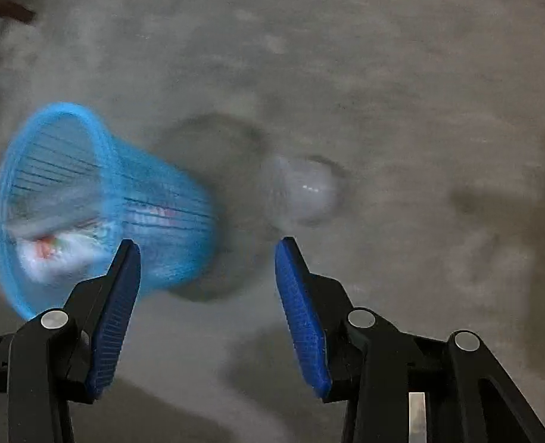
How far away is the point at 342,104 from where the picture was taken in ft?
1.594

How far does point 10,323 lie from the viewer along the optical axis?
2.501 feet

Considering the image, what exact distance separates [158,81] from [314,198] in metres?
0.359

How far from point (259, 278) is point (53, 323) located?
455 mm

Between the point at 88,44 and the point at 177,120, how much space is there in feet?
1.196

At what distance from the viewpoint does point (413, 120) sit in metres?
0.451

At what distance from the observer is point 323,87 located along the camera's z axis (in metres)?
0.496

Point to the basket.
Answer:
(103, 204)

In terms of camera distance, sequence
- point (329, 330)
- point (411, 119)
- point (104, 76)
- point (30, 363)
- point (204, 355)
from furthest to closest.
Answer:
point (104, 76) > point (204, 355) > point (411, 119) > point (329, 330) > point (30, 363)

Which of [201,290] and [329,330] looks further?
[201,290]

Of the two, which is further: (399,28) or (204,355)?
(204,355)

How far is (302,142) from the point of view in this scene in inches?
19.92

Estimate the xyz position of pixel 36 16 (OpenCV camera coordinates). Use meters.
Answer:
(-0.698, -0.603, 0.803)

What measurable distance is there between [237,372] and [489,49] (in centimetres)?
59.0

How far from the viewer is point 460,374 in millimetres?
71

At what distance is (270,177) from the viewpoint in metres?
0.521

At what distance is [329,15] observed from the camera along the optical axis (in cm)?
49.2

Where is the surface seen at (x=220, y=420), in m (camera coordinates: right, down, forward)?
(-0.069, 0.328, 0.533)

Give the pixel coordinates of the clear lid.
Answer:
[305,189]
